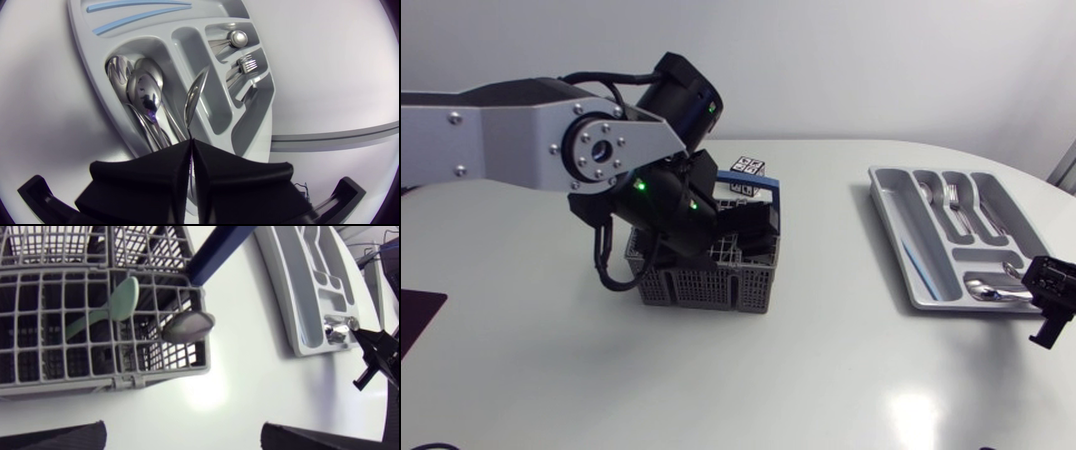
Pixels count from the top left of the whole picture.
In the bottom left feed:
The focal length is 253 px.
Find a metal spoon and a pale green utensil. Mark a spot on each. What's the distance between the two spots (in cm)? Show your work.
Metal spoon: at (191, 322), depth ≈ 15.1 cm
Pale green utensil: at (125, 299), depth ≈ 13.7 cm
Gap across the image ≈ 3.9 cm
Depth gap = 15.1 − 13.7 = 1.4 cm
Straight-line distance = √(gap across the image² + depth gap²) = √(3.9² + 1.4²) = 4.1 cm
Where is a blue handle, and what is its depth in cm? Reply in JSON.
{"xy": [222, 239], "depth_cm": 14.0}
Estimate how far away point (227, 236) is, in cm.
13.5
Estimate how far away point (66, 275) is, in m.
0.14
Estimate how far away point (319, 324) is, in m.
0.39
